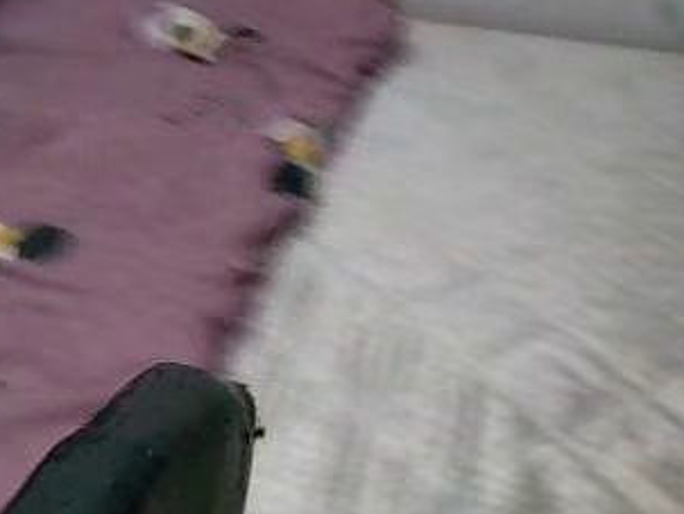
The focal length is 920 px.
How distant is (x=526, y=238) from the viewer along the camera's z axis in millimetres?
859

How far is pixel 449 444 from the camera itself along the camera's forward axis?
2.053ft

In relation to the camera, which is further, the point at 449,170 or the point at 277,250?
the point at 449,170

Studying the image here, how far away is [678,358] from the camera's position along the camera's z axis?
0.703 m

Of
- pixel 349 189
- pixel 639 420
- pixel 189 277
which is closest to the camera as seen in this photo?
pixel 639 420

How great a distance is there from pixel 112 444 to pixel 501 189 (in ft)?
2.906

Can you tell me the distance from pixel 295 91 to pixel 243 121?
0.092 m

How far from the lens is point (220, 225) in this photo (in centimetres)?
82.8

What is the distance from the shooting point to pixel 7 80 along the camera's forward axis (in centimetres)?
107.5

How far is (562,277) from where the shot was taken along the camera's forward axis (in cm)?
80.6

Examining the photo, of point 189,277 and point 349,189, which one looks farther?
point 349,189

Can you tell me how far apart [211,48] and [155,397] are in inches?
43.98

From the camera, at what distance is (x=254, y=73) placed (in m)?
1.103

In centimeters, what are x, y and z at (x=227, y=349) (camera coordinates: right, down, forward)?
(-8.4, 7.0, 70.2)

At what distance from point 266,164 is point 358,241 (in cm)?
12.4

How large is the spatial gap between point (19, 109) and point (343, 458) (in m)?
0.588

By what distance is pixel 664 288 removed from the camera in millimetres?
788

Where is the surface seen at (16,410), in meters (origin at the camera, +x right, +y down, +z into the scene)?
(-0.208, 0.101, 0.627)

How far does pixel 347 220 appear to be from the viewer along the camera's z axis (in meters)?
0.887

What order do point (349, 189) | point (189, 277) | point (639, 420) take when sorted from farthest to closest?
point (349, 189)
point (189, 277)
point (639, 420)

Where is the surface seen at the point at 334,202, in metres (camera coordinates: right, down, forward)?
(-0.006, -0.051, 0.916)

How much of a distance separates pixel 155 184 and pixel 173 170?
0.029 meters
